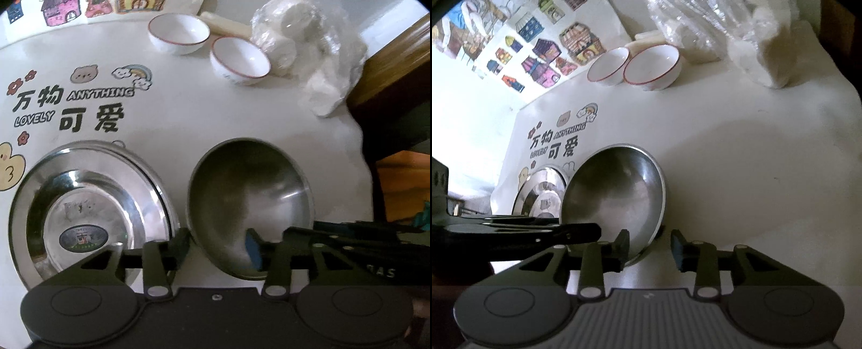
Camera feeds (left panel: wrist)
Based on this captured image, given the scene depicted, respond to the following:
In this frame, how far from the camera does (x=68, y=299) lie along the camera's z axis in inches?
1.74

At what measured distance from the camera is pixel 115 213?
170mm

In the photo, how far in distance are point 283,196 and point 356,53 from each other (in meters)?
0.282

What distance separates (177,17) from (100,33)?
0.127 meters

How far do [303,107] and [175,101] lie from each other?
0.702ft

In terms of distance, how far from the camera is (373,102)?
0.318 metres

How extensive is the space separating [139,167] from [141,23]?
0.890ft

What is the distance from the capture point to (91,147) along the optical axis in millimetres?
152

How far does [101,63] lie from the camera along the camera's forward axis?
0.666 feet

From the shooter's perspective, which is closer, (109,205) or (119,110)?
(109,205)

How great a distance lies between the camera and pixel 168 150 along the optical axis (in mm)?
211

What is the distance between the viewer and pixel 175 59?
0.242 metres

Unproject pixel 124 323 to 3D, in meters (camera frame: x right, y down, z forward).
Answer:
(-0.026, 0.039, 0.042)

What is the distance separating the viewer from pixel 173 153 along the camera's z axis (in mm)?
212

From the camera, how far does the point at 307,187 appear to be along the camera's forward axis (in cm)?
17.5

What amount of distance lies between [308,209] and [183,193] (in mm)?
126

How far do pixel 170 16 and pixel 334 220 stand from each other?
1.321 feet

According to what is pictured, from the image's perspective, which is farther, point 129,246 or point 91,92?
point 91,92

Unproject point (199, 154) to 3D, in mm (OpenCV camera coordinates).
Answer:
(-20, -34, 222)

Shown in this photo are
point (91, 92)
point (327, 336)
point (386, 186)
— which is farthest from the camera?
point (386, 186)

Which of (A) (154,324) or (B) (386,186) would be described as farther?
(B) (386,186)

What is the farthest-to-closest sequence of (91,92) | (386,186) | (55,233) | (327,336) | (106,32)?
(386,186) → (106,32) → (91,92) → (55,233) → (327,336)

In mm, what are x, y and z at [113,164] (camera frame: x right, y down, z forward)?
(-92, -18, 161)
